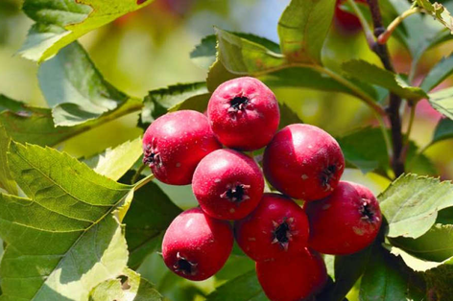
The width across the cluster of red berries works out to 2.1 inches.
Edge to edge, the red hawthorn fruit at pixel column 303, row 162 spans 0.7 inches.
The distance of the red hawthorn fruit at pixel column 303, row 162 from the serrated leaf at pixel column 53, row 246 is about 2.5 inches.
